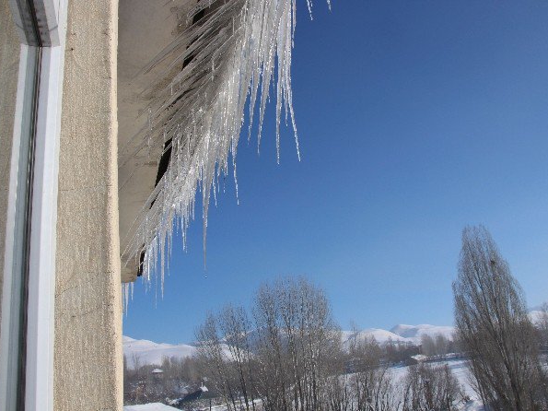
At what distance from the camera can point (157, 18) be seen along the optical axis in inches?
47.1

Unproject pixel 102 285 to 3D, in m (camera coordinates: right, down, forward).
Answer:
(-0.20, 0.10, 0.51)

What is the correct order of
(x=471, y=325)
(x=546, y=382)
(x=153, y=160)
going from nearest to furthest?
(x=153, y=160), (x=471, y=325), (x=546, y=382)

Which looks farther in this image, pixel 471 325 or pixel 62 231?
pixel 471 325

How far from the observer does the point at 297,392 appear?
18882mm

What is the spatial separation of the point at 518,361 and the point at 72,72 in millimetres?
18629

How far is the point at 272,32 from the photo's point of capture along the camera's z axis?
1.04 m

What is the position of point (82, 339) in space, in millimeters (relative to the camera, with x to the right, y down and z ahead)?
(-216, 151, 479)

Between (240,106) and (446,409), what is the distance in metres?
25.2

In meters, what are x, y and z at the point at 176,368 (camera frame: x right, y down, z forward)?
(-15.34, 25.51, 66.92)

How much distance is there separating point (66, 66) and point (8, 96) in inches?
4.2

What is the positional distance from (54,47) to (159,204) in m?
1.01

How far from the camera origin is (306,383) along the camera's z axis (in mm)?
19108

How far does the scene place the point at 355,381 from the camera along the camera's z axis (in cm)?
2045

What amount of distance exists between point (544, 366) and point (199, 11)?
3662 centimetres

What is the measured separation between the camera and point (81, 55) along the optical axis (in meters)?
0.61

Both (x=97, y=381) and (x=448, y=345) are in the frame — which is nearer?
(x=97, y=381)

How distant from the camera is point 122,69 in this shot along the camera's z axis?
4.34 ft

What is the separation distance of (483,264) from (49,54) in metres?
20.7

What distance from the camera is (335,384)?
19211 mm

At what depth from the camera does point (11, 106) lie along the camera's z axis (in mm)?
499

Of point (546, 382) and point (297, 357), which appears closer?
point (297, 357)

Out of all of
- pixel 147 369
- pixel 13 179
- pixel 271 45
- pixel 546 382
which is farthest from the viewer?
pixel 147 369
